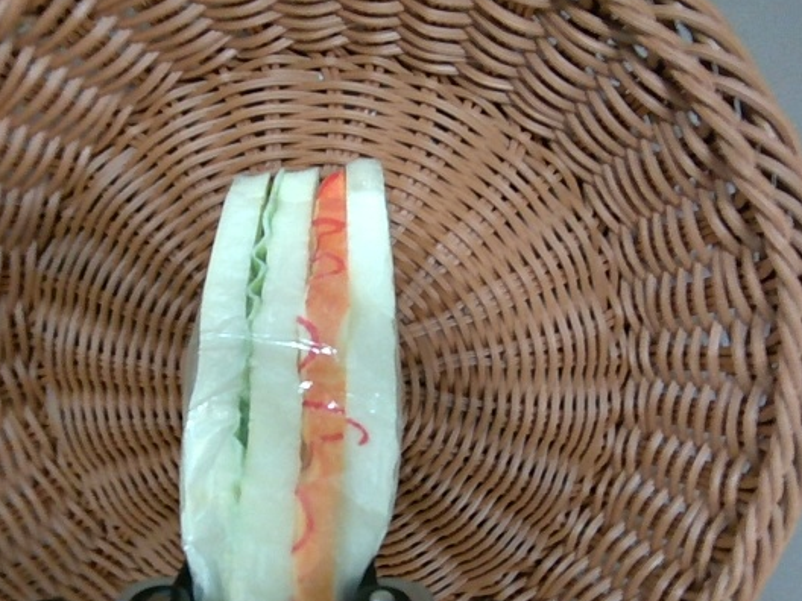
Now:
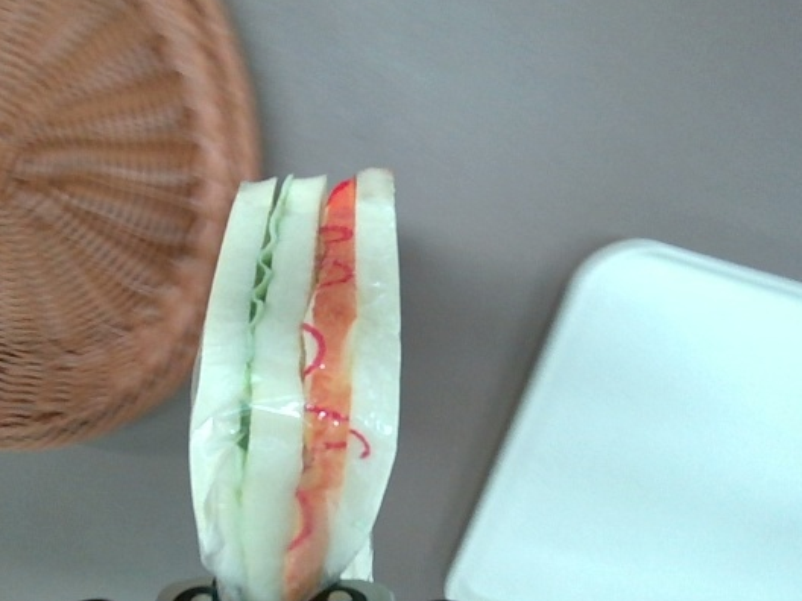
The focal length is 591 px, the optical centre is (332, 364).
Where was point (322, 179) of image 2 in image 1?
moved
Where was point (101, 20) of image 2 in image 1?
[560, 279]
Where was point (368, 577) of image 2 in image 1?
moved
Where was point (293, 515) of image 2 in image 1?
moved
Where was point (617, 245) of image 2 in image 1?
out of view
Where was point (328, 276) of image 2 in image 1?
moved
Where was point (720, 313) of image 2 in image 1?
out of view
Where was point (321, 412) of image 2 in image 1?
moved
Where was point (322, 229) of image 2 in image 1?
moved
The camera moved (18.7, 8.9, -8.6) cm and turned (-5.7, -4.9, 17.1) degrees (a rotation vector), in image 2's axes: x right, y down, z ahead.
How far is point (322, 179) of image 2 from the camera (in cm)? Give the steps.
Match in image 1: it moved, so can't triangulate
Depth ≈ 17.4 cm
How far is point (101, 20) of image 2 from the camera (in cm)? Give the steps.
Match in image 1: (560, 279)
Lens distortion: small
Without the rotation = (560, 279) rotated by (5.7, 4.9, -17.1) degrees = (579, 139)
Disparity in x = 579 - 101 = 478 px
Pixels from centre = 579 - 332 = 247 px
Depth = (focal length * move right - pixels from centre * move ahead) / disparity = (591 * 18.7 - 247 * (-8.6)) / 478 = (11051.7 - (-2124.2)) / 478 = 13175.9 / 478 = 27.6 cm
